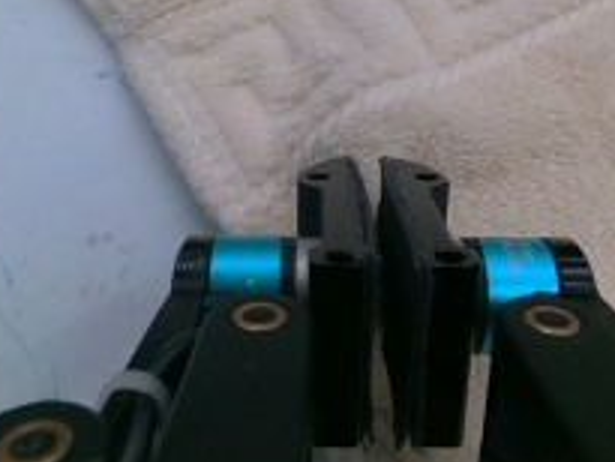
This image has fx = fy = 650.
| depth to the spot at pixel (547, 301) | 7.6 centimetres |
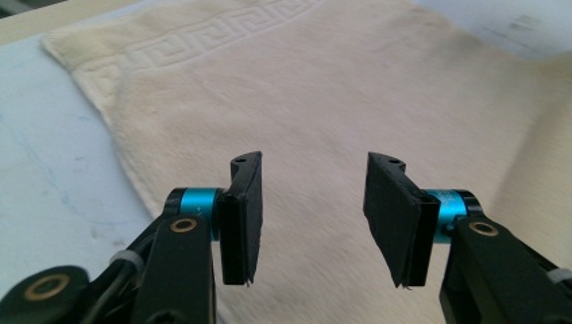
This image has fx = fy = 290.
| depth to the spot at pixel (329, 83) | 24.2 centimetres |
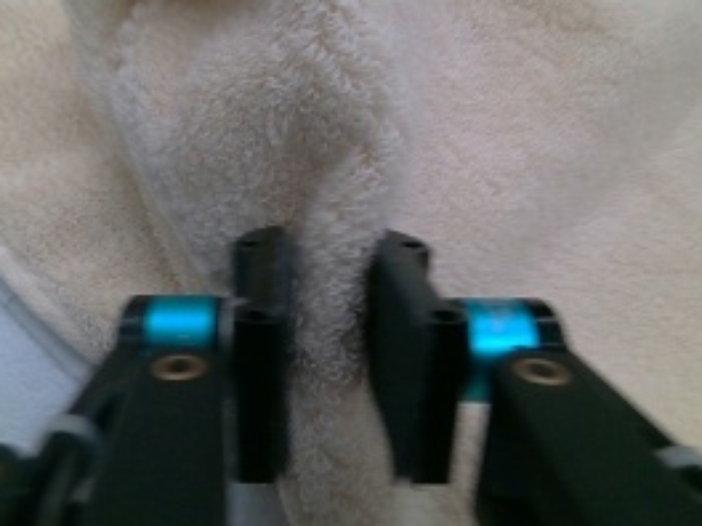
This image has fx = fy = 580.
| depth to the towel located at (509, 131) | 15.7 centimetres |
